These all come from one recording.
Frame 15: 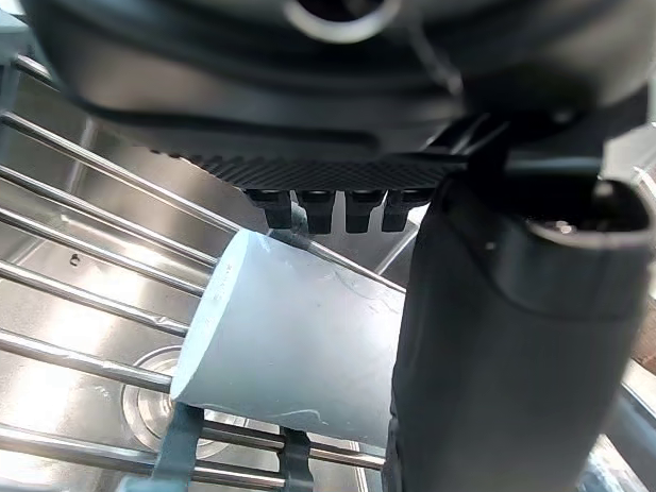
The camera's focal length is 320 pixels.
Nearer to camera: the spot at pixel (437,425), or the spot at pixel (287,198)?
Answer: The spot at pixel (437,425)
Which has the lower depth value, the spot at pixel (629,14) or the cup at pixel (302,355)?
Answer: The spot at pixel (629,14)
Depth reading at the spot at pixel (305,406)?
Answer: 12.0 centimetres
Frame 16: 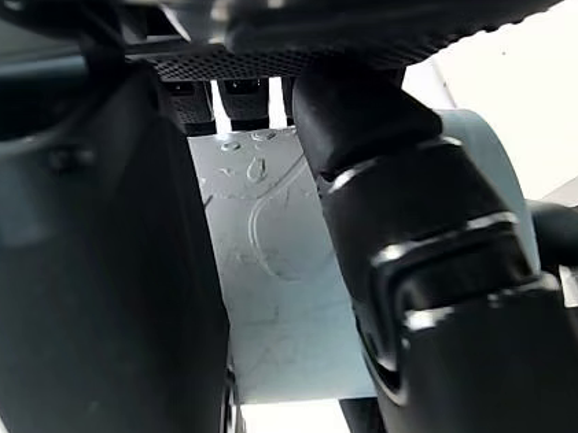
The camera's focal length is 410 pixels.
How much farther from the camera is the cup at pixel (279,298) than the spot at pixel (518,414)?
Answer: 3.8 centimetres
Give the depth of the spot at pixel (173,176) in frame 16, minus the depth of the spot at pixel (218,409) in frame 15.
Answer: -5.7 centimetres
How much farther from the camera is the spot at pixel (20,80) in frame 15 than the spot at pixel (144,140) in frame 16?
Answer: 11.1 centimetres
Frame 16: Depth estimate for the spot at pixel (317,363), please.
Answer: 8.9 centimetres
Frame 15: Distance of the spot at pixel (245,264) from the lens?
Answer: 12.3 centimetres
